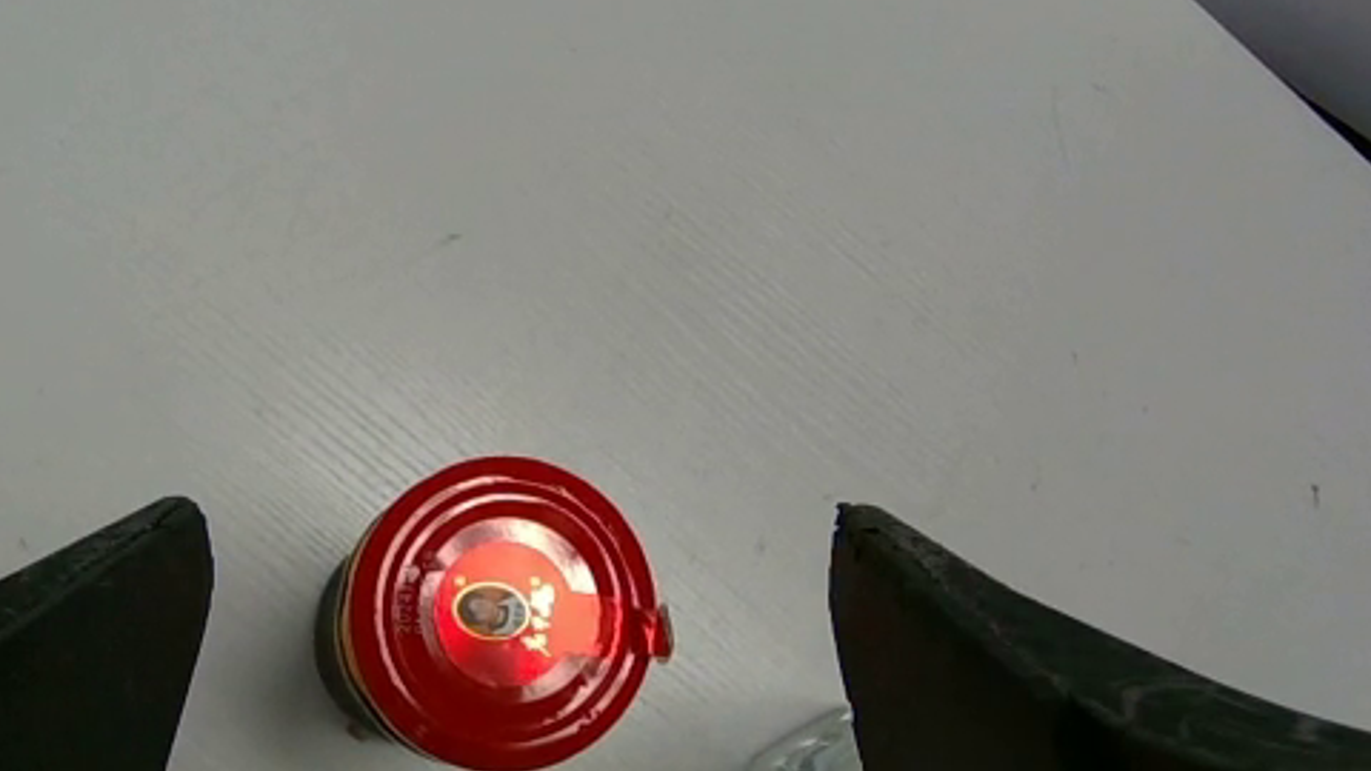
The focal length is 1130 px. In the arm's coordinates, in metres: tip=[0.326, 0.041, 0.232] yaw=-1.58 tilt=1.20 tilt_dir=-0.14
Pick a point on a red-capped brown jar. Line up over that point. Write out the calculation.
Red-capped brown jar: at (492, 615)
Spot straight below the gripper: (401, 599)
Offset right in the picture ≈ 0.019 m
Offset up in the picture ≈ -0.003 m
Picture right, in the arm's axes = (cos(yaw), sin(yaw)) = (cos(-1.58), sin(-1.58)) = (-0.009, -1.000)
Picture up, in the arm's axes = (-sin(yaw), cos(yaw)) = (1.000, -0.009)
Move = offset right × picture right + offset up × picture up = 0.019 × (-0.009, -1.000) + (-0.003) × (1.000, -0.009) = (-0.003, -0.019) m
Goal = tip + move = (0.326, 0.041) + (-0.003, -0.019) = (0.323, 0.022) m
Length of the move = √((-0.003)² + (-0.019)²) = 0.019 m
Lined up to begin with (within 0.02 m)? 0.019 < 0.02, so yes
